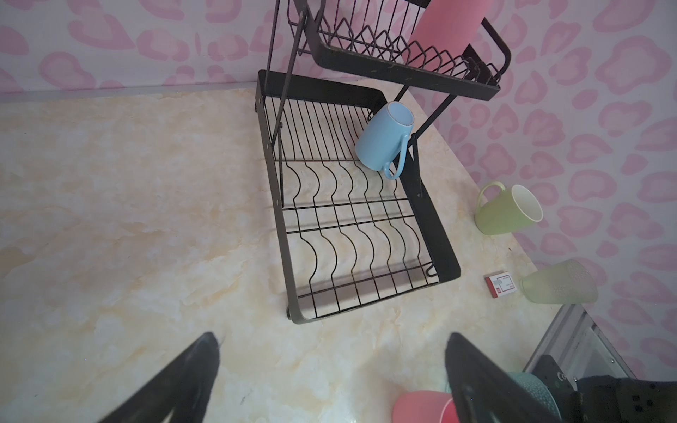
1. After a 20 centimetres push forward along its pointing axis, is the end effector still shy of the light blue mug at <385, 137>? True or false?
true
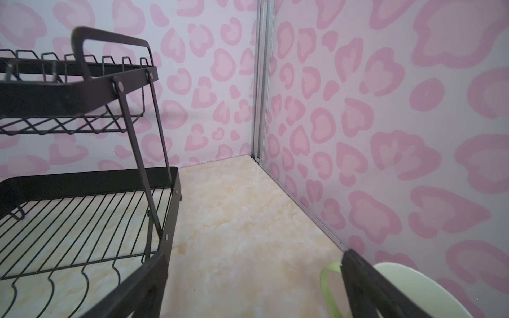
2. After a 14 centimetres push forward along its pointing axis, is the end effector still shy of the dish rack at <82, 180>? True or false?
true
